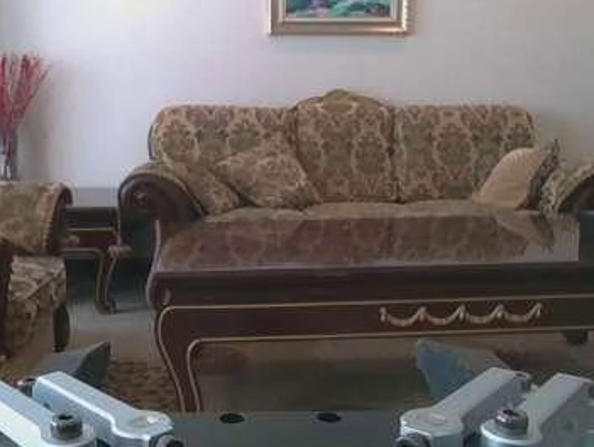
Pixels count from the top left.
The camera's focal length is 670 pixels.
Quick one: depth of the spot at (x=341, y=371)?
around 2.413 m

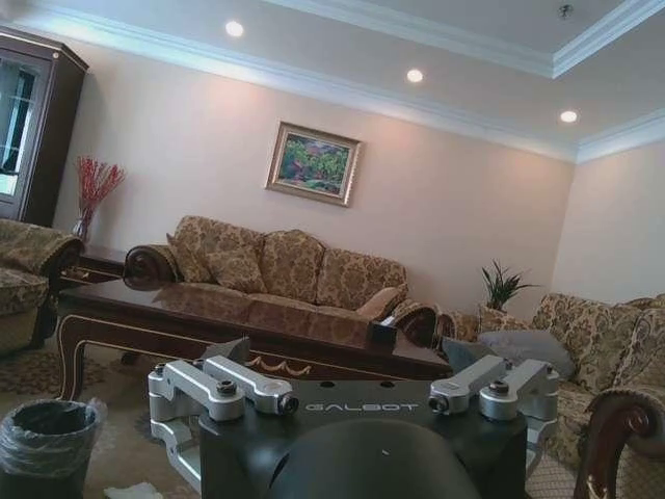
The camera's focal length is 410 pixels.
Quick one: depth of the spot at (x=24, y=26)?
around 3.579 m

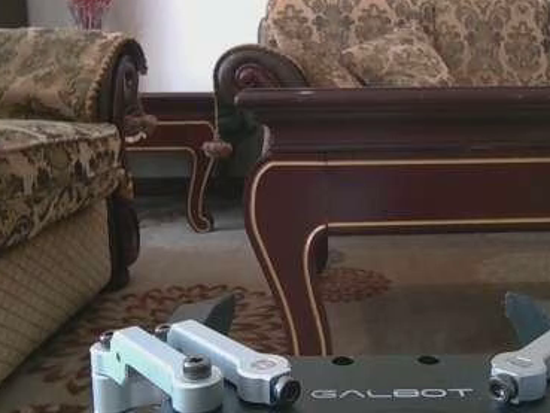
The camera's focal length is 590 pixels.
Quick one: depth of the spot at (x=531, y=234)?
around 1.959 m

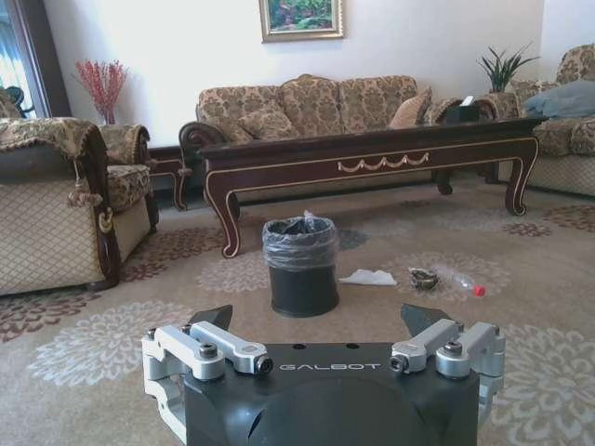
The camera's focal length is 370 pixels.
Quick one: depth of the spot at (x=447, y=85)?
around 3.790 m

